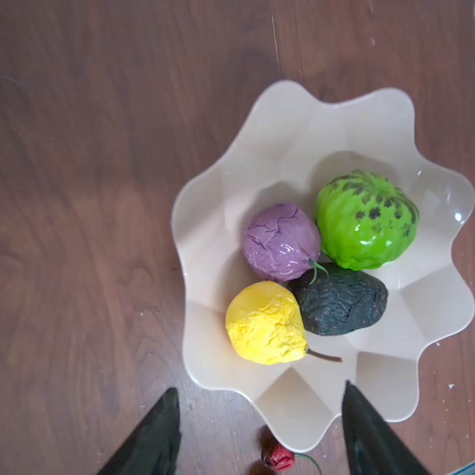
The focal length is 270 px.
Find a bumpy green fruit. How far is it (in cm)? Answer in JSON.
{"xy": [368, 216], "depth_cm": 18.3}
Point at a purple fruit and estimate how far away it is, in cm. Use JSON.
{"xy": [281, 236], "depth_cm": 18.8}
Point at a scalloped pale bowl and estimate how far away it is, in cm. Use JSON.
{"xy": [302, 141], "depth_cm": 22.4}
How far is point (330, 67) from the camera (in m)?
0.256
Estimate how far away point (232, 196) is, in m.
0.206
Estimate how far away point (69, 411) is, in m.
0.213
